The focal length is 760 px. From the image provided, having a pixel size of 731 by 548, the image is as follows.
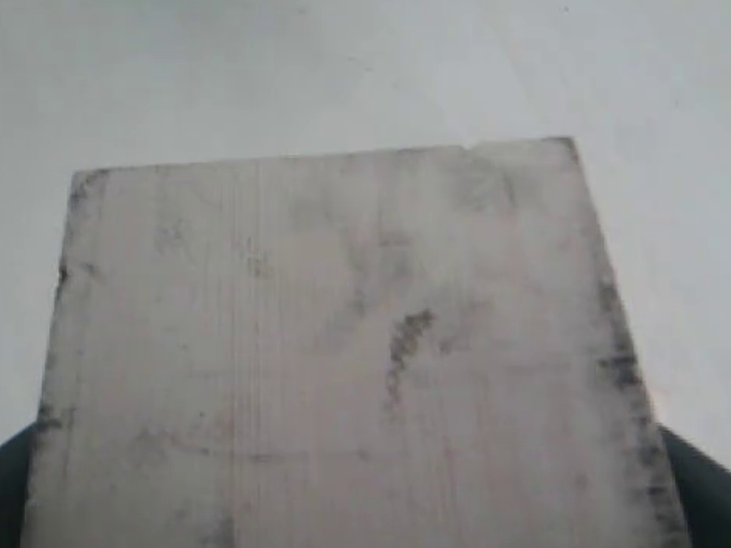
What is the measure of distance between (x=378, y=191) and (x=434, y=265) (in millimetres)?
14

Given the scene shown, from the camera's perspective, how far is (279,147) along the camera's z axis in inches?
13.45

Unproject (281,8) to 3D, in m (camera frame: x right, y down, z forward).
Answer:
(-0.041, -0.128, 0.366)

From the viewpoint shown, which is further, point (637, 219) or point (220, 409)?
point (637, 219)

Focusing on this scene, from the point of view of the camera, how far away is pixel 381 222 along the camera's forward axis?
10.6cm

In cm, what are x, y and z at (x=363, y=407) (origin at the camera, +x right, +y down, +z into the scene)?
(0.0, 1.6, 9.4)

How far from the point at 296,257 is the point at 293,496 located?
3.1 cm

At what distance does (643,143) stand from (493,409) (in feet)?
0.889

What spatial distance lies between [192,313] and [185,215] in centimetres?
1.5

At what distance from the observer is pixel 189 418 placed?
0.308ft

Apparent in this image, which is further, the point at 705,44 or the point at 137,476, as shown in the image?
the point at 705,44

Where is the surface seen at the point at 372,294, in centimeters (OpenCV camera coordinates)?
(0.1, 0.3, 10.1)

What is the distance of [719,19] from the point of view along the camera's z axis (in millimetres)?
346

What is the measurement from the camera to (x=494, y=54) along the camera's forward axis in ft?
1.143

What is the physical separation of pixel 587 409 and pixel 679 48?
0.979ft

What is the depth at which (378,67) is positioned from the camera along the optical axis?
350 mm

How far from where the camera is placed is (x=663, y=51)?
0.344m

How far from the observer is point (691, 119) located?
1.096ft

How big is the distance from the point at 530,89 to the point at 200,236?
26.8 centimetres

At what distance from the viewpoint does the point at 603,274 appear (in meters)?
0.101

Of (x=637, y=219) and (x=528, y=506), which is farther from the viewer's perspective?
(x=637, y=219)
